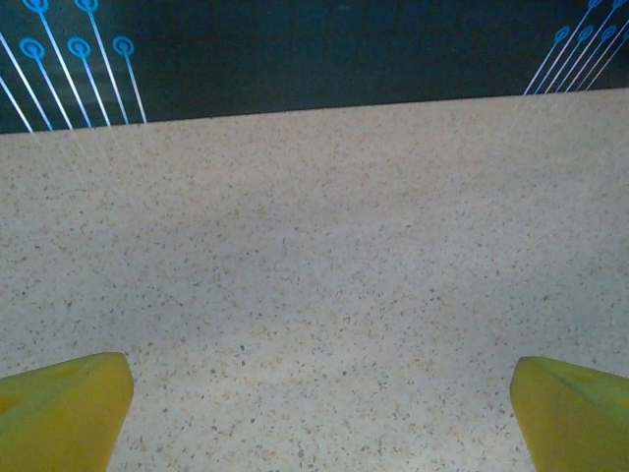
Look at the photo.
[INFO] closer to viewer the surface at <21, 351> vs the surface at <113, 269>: the surface at <21, 351>
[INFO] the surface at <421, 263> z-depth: 354 mm
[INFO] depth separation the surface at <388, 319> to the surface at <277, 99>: 118 mm
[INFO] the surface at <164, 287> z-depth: 311 mm
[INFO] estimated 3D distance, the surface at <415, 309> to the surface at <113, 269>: 255 mm
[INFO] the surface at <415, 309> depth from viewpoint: 326 mm
